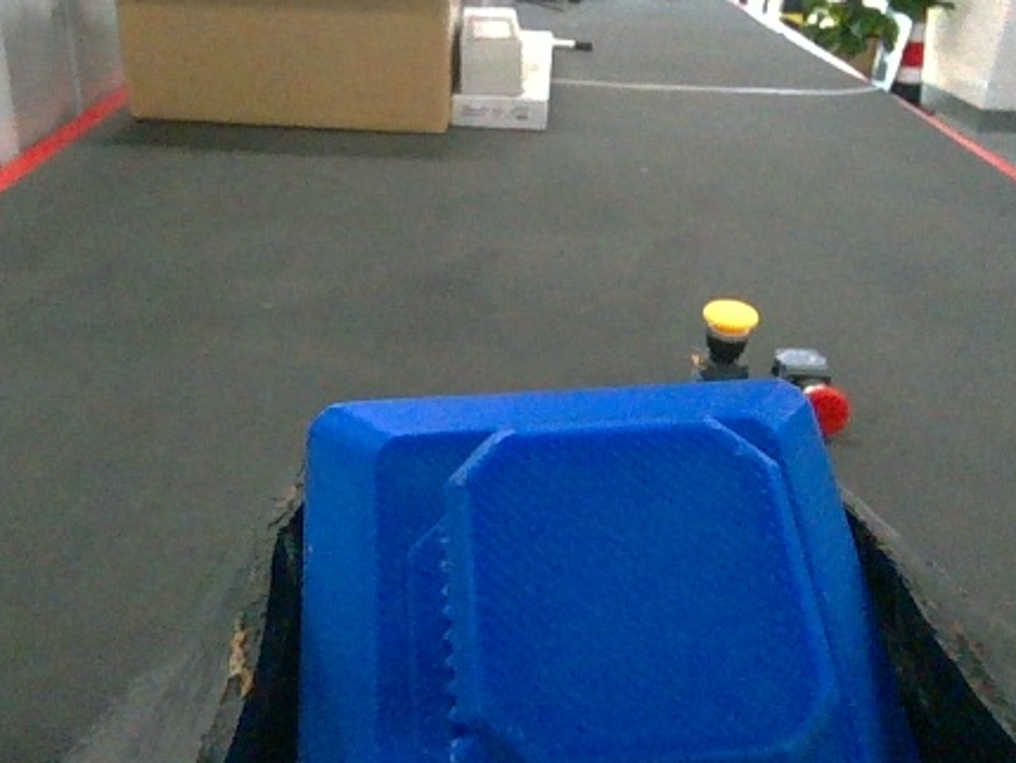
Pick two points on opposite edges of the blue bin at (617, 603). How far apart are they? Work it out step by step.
Actual size ≈ 4.6 cm
Endpoints: (301, 603), (870, 603)
Size in pixels = 870 - 301 = 569 px
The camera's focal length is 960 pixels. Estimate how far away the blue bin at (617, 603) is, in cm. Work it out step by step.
Depth = focal length × actual size / size in pixels = 960 × 4.6 / 569 = 7.8 cm
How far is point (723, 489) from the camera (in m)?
0.078
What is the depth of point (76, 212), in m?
1.056
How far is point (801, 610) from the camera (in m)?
0.071
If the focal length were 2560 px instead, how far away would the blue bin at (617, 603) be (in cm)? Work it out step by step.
Depth = focal length × actual size / size in pixels = 2560 × 4.6 / 569 = 20.7 cm
